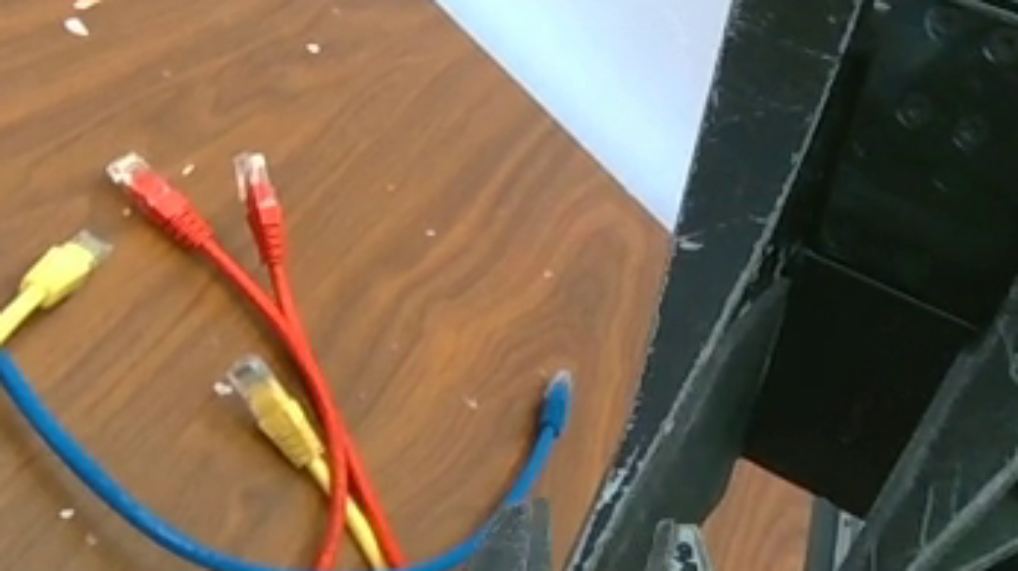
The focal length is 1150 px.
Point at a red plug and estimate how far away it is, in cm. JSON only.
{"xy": [172, 213], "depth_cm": 43.3}
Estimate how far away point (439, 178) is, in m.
0.599
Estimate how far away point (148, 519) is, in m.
0.351
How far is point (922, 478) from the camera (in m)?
0.171
